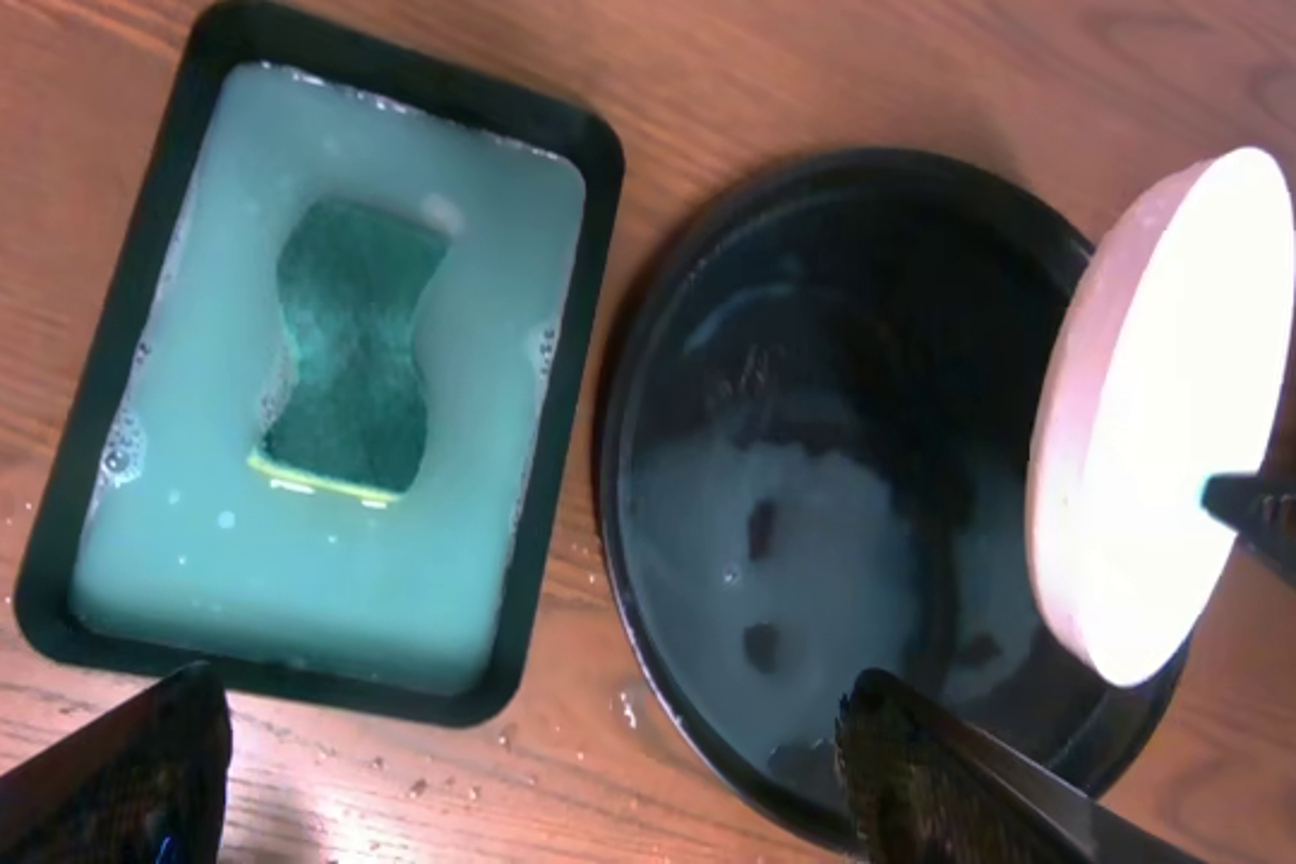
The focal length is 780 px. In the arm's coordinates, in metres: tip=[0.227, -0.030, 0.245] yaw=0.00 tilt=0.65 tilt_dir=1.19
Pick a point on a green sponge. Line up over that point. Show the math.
Green sponge: pixel (356, 351)
Where the gripper would land: (374, 590)
Offset right in the image ≈ -0.013 m
Offset up in the image ≈ 0.097 m
Image right, in the arm's axes = (cos(yaw), sin(yaw)) = (cos(0.00), sin(0.00)) = (1.000, 0.000)
Image up, in the arm's axes = (-sin(yaw), cos(yaw)) = (0.000, 1.000)
Move = offset right * image right + offset up * image up = -0.013 * (1.000, 0.000) + 0.097 * (0.000, 1.000) = (-0.013, 0.097) m
Goal = tip + move = (0.227, -0.030) + (-0.013, 0.097) = (0.214, 0.067) m
Length of the move = sqrt((-0.013)^2 + 0.097^2) = 0.098 m
Lined up before the move (within 0.02 m)? 0.098 >= 0.02, so no
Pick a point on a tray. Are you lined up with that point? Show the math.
Tray: pixel (822, 481)
Where the gripper would land: (374, 590)
Offset right in the image ≈ 0.220 m
Offset up in the image ≈ 0.053 m
Image right, in the arm's axes = (cos(yaw), sin(yaw)) = (cos(0.00), sin(0.00)) = (1.000, 0.000)
Image up, in the arm's axes = (-sin(yaw), cos(yaw)) = (0.000, 1.000)
Move = offset right * image right + offset up * image up = 0.220 * (1.000, 0.000) + 0.053 * (0.000, 1.000) = (0.220, 0.053) m
Goal = tip + move = (0.227, -0.030) + (0.220, 0.053) = (0.447, 0.023) m
Length of the move = sqrt(0.220^2 + 0.053^2) = 0.226 m
Lined up (within 0.02 m)? 0.226 >= 0.02, so no
